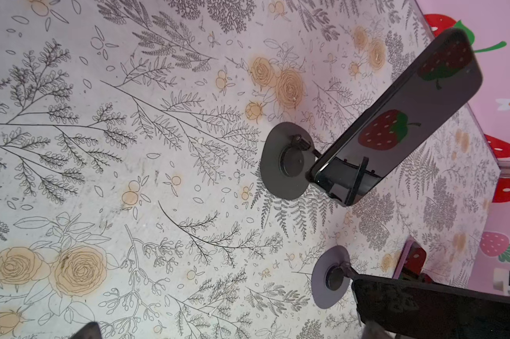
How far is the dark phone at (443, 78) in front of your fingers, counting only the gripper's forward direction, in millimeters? That'd be 154 millimeters.
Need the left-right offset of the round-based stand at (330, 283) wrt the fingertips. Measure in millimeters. My estimate is 130 millimeters right.
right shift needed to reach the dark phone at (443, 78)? Yes.
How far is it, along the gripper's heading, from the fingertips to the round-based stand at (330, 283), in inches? Looks like 8 inches.
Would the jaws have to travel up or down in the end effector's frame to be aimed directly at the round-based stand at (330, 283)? Go down.
